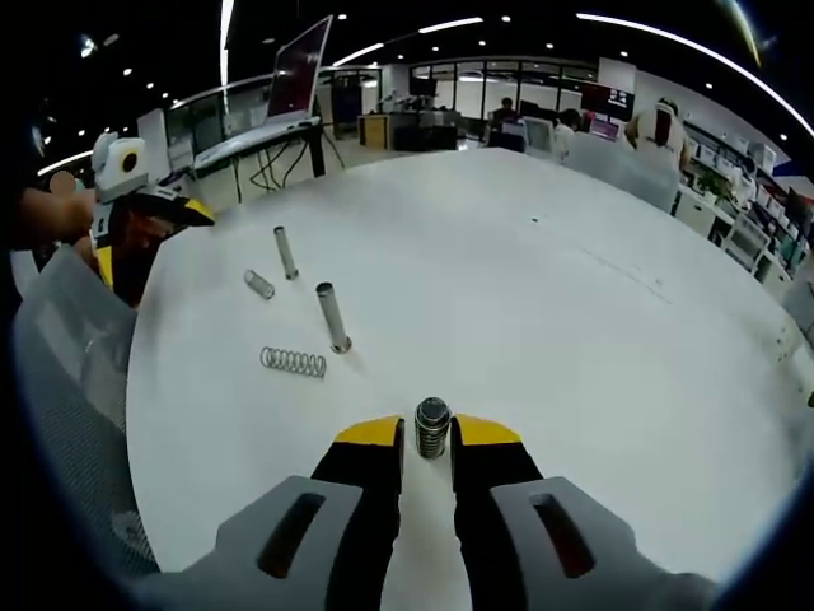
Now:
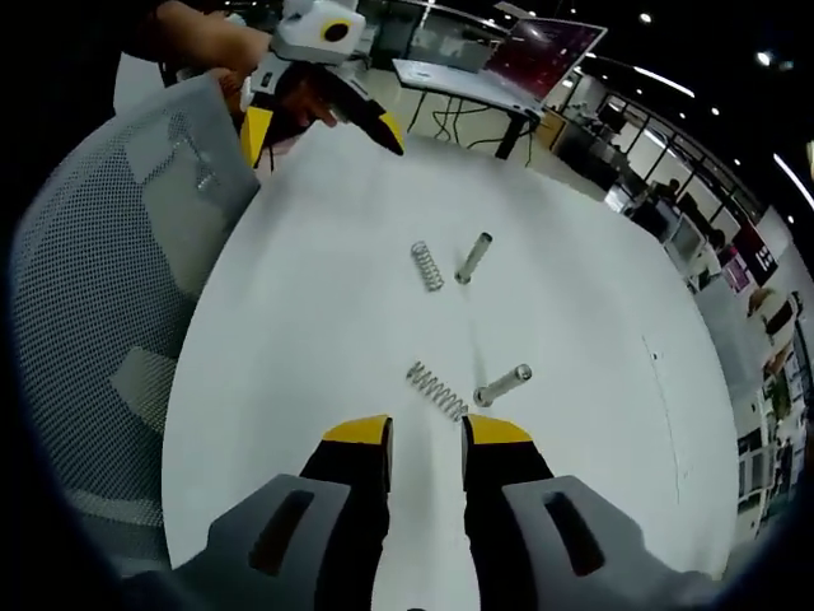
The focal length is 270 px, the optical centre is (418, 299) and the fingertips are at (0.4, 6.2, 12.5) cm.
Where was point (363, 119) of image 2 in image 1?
[179, 215]
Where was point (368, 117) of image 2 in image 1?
[181, 212]
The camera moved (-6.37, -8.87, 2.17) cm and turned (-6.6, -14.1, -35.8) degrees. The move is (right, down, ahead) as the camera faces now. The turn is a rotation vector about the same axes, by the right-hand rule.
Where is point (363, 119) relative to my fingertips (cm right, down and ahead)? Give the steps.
Match in image 1: (179, 215)
Lens distortion: too large to triangulate
Depth by eye ≈ 22.0 cm
Right of the camera ≈ -5.5 cm
Down from the camera ≈ -17.9 cm
Offset = (right, down, depth) - fingertips = (-5.5, -17.9, 22.0) - (0.4, 6.2, 12.5) = (-5.9, -24.1, 9.5) cm
Is that point where the fingertips would close? no
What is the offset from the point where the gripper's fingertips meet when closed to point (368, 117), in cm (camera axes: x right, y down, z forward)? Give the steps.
Match in image 1: (181, 212)
Lens distortion: too large to triangulate
Depth by eye ≈ 22.0 cm
Right of the camera ≈ -5.0 cm
Down from the camera ≈ -18.0 cm
Offset = (right, down, depth) - fingertips = (-5.0, -18.0, 22.0) - (0.4, 6.2, 12.5) = (-5.4, -24.2, 9.5) cm
Is that point where the fingertips would close? no
